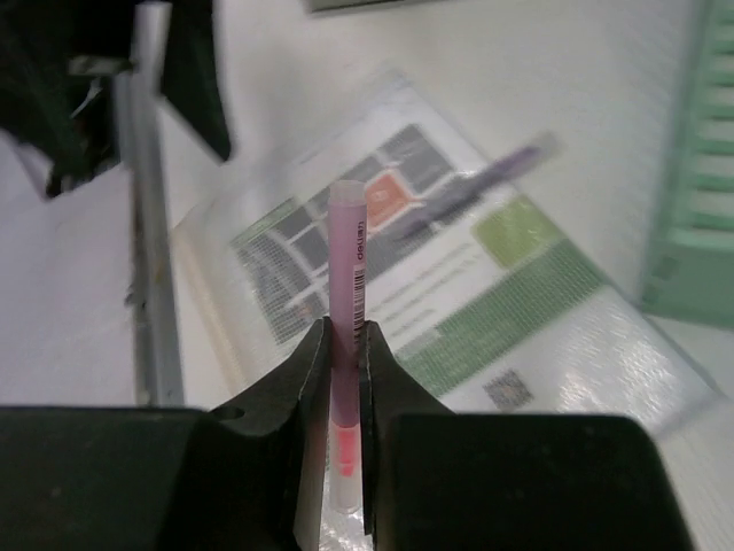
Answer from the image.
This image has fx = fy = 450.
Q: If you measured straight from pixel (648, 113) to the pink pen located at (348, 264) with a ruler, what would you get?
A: 9.7 inches
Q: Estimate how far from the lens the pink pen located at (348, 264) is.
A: 5.5 inches
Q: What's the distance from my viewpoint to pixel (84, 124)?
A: 20.1 inches
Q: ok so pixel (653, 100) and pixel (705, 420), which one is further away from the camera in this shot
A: Pixel (653, 100)
